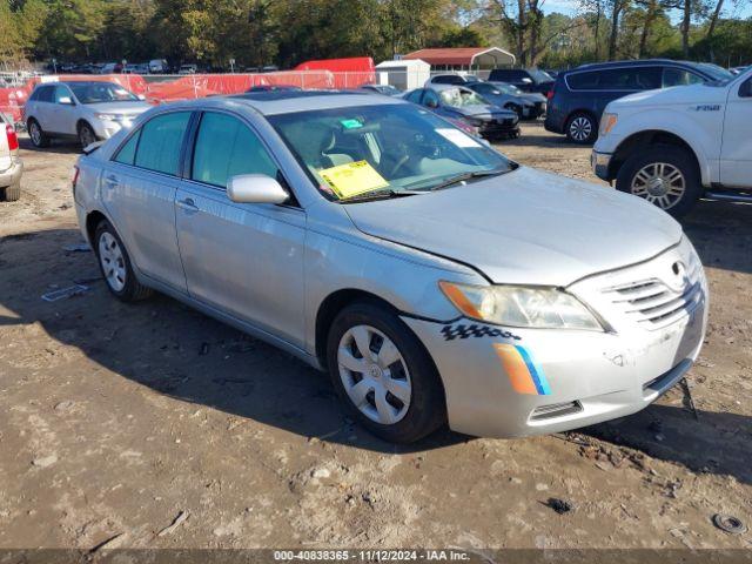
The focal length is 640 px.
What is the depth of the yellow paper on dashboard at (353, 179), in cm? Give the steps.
Edge pixels: (318, 172), (388, 186)
Real span ≈ 38.8 cm
Span in pixels = √((388 − 318)² + (186 − 172)²) = 71 px
Distance = focal length × real span / span in pixels = 640 × 38.8 / 71 = 349.7 cm
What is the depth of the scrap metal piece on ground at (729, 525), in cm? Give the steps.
Edge pixels: (711, 519), (747, 527)
Real span ≈ 14.7 cm
Span in pixels = √((747 − 711)² + (527 − 519)²) = 37 px
Distance = focal length × real span / span in pixels = 640 × 14.7 / 37 = 254.3 cm
